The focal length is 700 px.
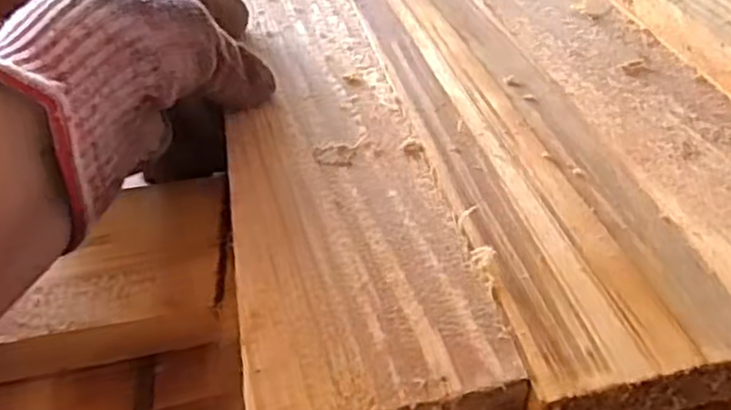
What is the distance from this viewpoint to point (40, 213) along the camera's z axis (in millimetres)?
216

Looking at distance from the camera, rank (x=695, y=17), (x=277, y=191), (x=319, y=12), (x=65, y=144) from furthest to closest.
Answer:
(x=319, y=12) > (x=695, y=17) > (x=277, y=191) > (x=65, y=144)

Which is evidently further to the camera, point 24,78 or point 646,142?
point 646,142

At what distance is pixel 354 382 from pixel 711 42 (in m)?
0.24

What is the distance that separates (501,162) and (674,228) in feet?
0.22

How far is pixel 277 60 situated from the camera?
1.114ft

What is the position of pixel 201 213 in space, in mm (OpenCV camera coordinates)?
(-62, 3, 276)

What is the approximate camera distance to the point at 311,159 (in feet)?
0.89

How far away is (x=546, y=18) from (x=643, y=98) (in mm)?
93

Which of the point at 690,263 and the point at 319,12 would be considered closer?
the point at 690,263

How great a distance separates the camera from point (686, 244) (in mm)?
227

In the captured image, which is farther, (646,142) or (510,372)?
(646,142)

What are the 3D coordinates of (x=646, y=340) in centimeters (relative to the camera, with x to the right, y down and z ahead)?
(8.1, 3.9, 19.7)

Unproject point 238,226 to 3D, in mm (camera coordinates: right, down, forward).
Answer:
(-42, 7, 240)

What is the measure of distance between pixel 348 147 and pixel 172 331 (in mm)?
93

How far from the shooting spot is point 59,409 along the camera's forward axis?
236mm

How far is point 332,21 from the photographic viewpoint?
37.4cm

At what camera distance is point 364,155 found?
0.27 meters

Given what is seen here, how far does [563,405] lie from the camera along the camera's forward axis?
18.4cm

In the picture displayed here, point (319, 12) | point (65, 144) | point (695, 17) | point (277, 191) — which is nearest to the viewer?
point (65, 144)

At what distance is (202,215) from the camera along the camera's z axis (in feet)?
0.90

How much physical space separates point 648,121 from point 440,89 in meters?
0.09

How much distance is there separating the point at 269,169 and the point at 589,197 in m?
0.12
